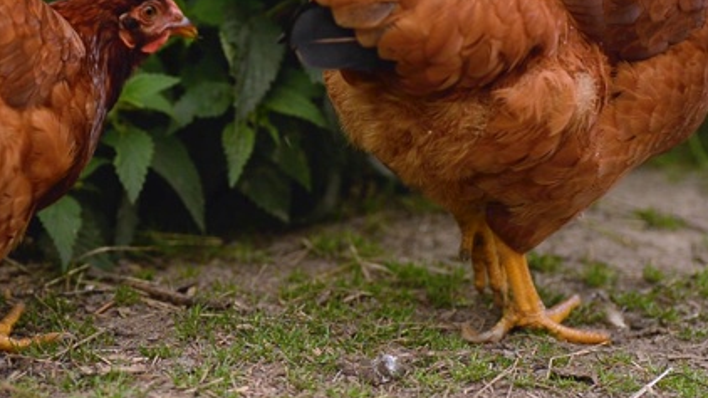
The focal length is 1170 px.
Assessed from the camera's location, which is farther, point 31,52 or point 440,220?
point 440,220

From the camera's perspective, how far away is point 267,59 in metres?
4.95

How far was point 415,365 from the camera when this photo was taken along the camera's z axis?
162 inches

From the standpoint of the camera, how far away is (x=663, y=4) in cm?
436

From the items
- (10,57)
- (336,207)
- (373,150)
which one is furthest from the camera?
(336,207)

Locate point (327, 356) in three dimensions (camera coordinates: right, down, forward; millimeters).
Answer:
(-92, 558, 4115)

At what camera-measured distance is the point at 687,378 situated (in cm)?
414

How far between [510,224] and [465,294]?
68 centimetres

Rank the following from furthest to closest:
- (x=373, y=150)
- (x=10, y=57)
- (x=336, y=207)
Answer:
(x=336, y=207)
(x=373, y=150)
(x=10, y=57)

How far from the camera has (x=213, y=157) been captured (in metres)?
5.34

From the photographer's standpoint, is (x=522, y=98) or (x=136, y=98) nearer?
(x=522, y=98)

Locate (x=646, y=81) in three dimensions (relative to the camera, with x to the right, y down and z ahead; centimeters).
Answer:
(108, -43, 441)

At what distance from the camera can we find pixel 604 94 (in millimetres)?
4254

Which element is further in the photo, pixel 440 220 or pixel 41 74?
pixel 440 220

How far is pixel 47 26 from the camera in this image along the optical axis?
3.79 metres

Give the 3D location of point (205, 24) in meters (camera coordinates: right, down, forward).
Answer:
(-0.63, -0.75, 4.98)

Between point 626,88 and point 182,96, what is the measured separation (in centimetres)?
185

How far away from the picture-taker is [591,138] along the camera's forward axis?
4218mm

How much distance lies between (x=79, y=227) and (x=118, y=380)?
1.09 metres

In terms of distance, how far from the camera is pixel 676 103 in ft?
14.8

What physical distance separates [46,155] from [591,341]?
2187 mm

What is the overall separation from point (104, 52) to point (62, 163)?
57cm

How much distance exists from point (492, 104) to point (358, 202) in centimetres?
219
